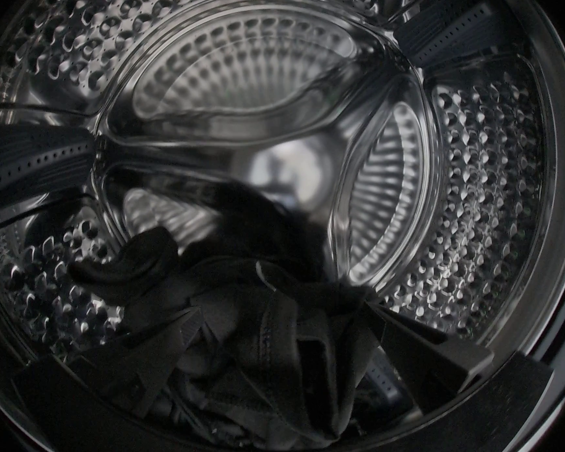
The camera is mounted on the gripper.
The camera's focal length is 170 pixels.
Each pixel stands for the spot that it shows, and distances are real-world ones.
Quick check: how far is point <264, 72> from point <399, 297>? Tell me briefly.
As the crow flies, point <264, 72> to point <399, 297> is 36.0 cm.
Less than 30 cm between the lens and point <304, 109>? Return a boolean.
True
Which one's nearer, point <244, 81> or point <399, 297>? Answer in a sentence.
When point <244, 81> and point <399, 297> are compared by distance to the camera, the closer is point <244, 81>.
What's the camera's distance to point <321, 173>? Answer in a sentence.
Judging by eye, point <321, 173> is 17.2 cm from the camera.
Please report the distance between the lens and point <264, 72>. Tell me briefly.
The z-distance from the camera to point <264, 72> is 13.7 cm.
